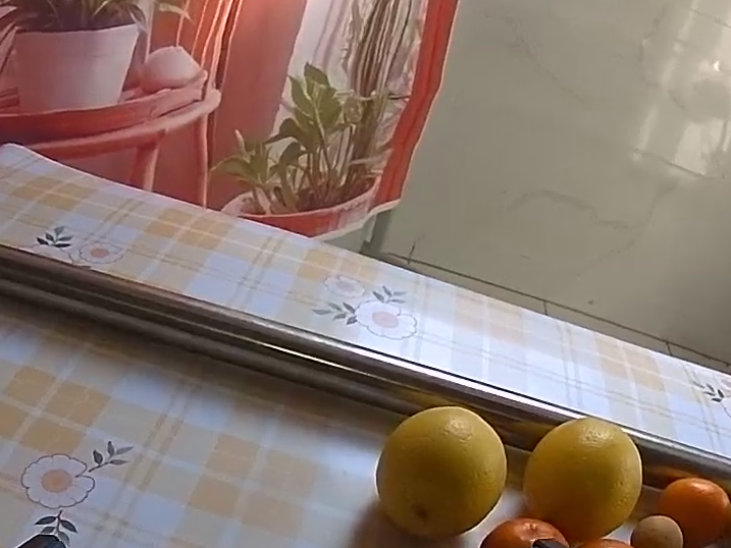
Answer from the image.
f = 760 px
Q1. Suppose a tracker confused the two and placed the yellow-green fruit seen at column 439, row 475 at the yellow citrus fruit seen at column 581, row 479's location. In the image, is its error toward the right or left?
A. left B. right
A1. B

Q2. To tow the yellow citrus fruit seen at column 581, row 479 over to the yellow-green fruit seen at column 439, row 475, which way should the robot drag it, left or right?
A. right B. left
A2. B

